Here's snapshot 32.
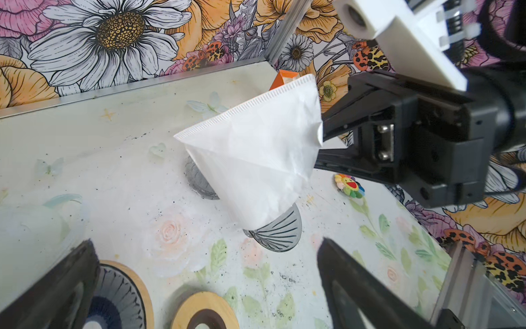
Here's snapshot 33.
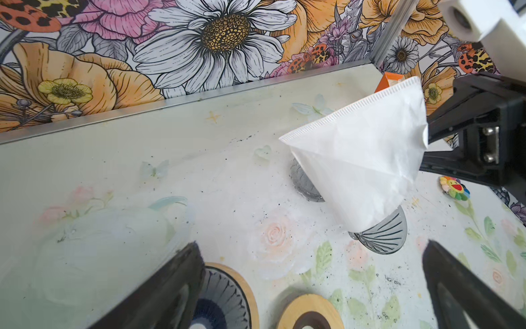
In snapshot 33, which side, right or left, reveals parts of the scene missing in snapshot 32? left
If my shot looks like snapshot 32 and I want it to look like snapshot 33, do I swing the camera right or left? left
